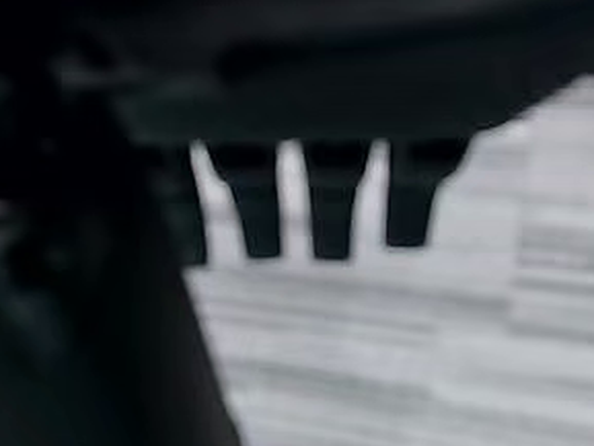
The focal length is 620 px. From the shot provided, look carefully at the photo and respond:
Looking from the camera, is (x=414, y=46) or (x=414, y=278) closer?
(x=414, y=46)

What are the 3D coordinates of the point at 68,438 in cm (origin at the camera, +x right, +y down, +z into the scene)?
(-2.4, 2.3, 6.6)

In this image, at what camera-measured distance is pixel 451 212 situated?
2.165ft

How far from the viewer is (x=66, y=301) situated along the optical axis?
0.063 meters

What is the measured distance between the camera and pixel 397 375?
61.3 cm

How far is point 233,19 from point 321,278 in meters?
0.625

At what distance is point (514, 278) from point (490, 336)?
6.5 centimetres

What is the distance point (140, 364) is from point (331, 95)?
0.037 meters

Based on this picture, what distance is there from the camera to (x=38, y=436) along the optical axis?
65 millimetres

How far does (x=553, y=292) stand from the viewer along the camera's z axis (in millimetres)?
601

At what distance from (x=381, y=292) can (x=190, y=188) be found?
1.726 feet

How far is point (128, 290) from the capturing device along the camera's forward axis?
6.8cm

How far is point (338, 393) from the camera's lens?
62.3 cm

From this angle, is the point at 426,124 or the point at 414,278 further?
the point at 414,278

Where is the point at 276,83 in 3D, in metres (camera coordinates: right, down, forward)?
(-0.002, -0.014, 0.064)

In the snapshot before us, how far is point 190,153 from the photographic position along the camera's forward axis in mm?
139

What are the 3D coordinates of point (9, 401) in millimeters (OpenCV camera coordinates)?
(-29, 18, 62)

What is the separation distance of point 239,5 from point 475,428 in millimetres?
588

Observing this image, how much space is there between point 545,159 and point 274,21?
656 millimetres

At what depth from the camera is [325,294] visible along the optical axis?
66.7 centimetres
